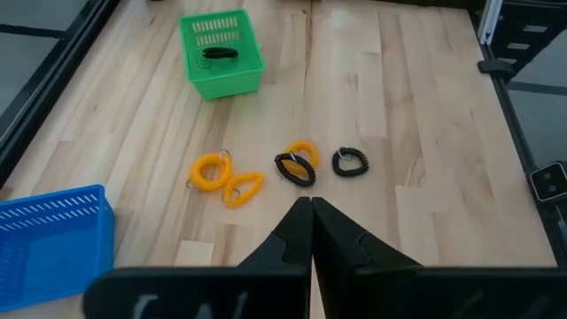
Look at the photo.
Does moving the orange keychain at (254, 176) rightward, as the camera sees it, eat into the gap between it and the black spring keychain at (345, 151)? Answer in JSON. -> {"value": "yes"}
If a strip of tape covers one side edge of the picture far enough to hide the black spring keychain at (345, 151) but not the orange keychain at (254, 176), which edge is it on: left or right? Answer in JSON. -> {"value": "right"}
